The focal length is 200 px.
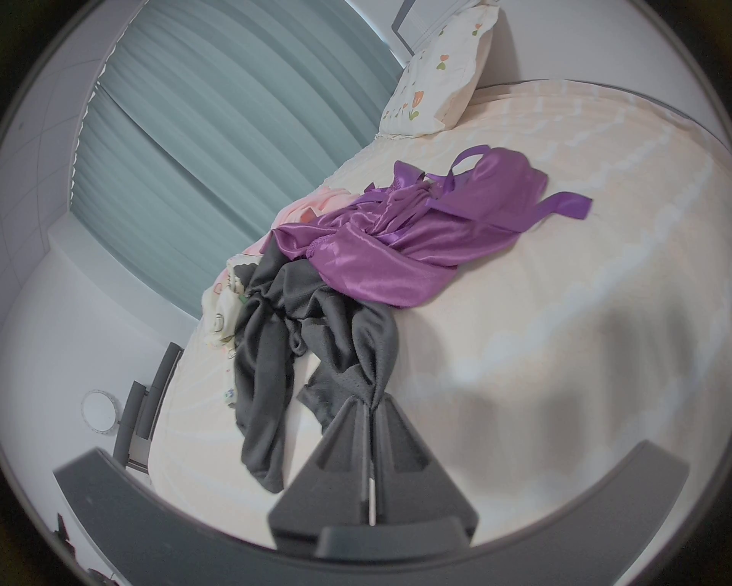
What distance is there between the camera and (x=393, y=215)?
151 mm

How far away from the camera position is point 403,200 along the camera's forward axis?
5.99 inches

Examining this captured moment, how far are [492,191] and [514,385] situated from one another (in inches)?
4.90

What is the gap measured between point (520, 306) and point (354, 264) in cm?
11.6

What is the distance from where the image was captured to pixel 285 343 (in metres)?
0.195

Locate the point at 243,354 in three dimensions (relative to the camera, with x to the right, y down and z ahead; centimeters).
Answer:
(-14.1, 7.0, 20.1)

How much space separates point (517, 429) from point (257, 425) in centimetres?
18.8

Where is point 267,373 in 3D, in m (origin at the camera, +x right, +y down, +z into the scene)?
(-0.093, 0.077, 0.170)

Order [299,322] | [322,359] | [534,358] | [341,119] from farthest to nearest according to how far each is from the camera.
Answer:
[341,119] > [299,322] > [322,359] > [534,358]

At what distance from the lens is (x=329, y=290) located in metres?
0.169

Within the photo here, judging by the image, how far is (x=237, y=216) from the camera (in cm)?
136.3

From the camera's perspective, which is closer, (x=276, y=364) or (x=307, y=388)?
(x=307, y=388)

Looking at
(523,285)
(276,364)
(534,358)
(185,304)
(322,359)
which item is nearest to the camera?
(534,358)

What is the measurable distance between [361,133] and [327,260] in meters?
1.354

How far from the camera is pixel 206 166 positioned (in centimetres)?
104.5

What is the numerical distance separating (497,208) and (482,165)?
4.5 centimetres

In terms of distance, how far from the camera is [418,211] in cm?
13.5

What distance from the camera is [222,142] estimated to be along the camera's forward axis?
96.0 cm

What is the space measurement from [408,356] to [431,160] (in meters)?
0.323

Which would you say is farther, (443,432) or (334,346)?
(334,346)

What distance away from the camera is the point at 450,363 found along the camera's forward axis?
11.0cm

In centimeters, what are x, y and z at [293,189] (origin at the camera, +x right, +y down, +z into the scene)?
(-51.7, -75.4, 128.1)

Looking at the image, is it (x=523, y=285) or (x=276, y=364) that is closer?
(x=523, y=285)
